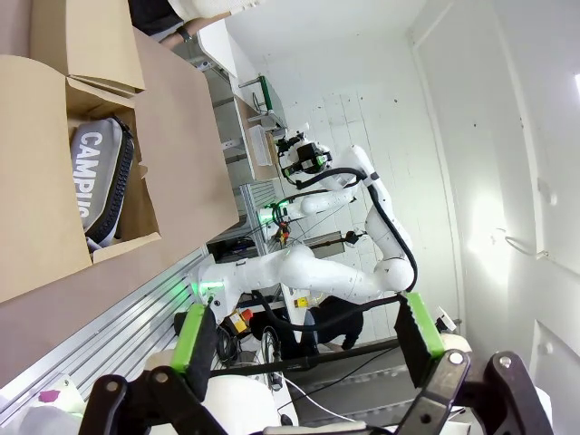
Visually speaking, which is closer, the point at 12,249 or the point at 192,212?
the point at 12,249

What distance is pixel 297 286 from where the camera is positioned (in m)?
1.01

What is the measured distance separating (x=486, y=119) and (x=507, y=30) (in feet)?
2.56

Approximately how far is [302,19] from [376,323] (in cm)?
321.7

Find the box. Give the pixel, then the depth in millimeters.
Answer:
[37, 227], 258 millimeters

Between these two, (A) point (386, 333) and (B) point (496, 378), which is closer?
(B) point (496, 378)

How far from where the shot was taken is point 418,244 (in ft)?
11.17

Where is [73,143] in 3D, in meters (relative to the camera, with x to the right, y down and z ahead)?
(-0.325, -0.119, 0.411)

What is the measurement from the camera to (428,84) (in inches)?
115.66

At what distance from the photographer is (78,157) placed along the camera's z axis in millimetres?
405

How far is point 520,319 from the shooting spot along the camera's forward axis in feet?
7.08

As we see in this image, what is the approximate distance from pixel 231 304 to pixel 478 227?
256.3 cm

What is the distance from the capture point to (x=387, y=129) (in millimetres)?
3200

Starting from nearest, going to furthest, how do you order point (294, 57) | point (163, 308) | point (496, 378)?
point (496, 378)
point (163, 308)
point (294, 57)

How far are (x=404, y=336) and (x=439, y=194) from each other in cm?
353.2

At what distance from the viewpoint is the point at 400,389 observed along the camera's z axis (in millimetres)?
2931

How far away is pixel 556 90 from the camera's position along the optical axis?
4.023 ft

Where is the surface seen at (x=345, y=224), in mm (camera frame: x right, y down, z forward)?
(575, 20, 3354)
